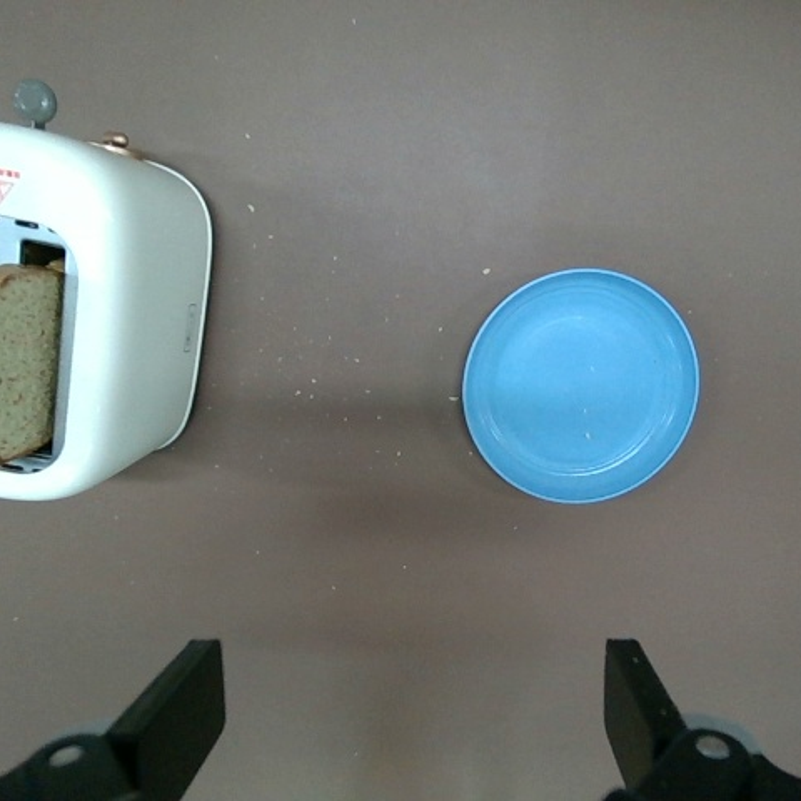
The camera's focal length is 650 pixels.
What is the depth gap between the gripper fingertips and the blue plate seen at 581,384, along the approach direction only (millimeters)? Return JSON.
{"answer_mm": 395}
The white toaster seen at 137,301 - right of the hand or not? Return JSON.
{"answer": false}
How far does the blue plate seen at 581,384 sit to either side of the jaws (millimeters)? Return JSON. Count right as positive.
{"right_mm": 115}
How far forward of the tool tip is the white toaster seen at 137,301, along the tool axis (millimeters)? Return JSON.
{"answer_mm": 248}
